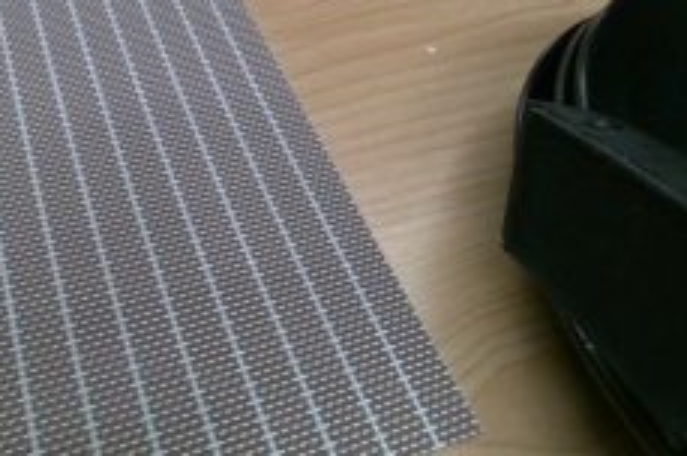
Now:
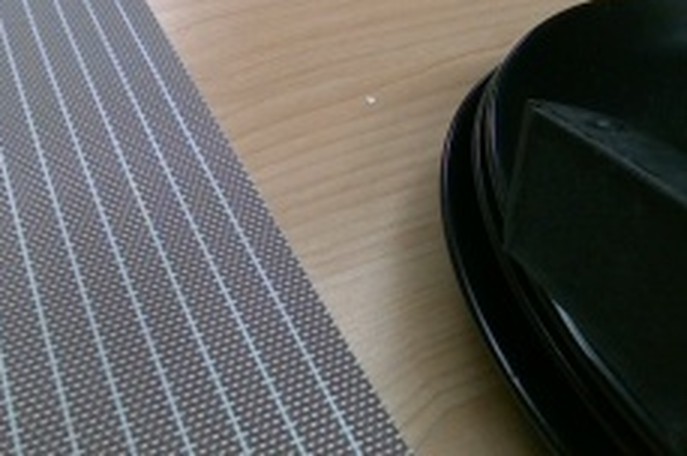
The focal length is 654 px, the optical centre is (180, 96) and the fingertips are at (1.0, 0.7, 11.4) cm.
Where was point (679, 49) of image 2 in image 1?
out of view
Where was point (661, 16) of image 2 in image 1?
out of view
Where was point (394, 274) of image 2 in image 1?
[451, 229]
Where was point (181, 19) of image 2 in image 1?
out of view
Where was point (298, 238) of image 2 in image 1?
[359, 184]
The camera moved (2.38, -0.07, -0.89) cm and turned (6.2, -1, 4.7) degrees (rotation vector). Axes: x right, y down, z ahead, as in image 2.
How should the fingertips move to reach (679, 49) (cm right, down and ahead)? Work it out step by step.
Match in image 1: out of view, so can't triangulate
Estimated depth ≈ 22.9 cm
Right of the camera ≈ 17.7 cm
Down from the camera ≈ -1.7 cm
From the fingertips = (right, down, depth) − fingertips = (17.7, -1.7, 22.9) − (1.0, 0.7, 11.4) = (16.7, -2.4, 11.5) cm
If I closed now, would that point be between the fingertips? no
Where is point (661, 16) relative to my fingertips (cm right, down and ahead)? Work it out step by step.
Match in image 1: out of view, so can't triangulate
Estimated depth ≈ 22.6 cm
Right of the camera ≈ 16.8 cm
Down from the camera ≈ -2.8 cm
From the fingertips = (right, down, depth) − fingertips = (16.8, -2.8, 22.6) − (1.0, 0.7, 11.4) = (15.8, -3.5, 11.2) cm
If I closed now, would that point be between the fingertips? no
